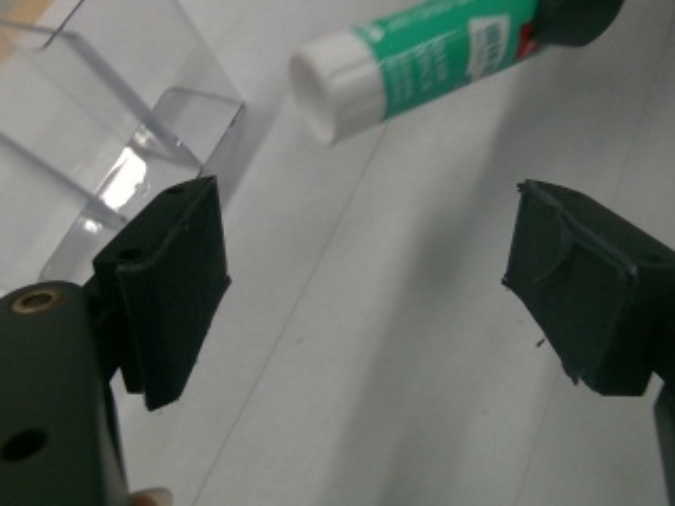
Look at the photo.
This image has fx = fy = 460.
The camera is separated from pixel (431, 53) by 11.3 centimetres.
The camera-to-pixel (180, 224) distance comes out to 9.0 centimetres.
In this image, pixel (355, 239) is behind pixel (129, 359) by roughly 9.9 centimetres.
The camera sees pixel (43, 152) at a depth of 14.9 centimetres.
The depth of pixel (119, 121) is 17.1 centimetres.
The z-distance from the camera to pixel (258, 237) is 19.5 centimetres.
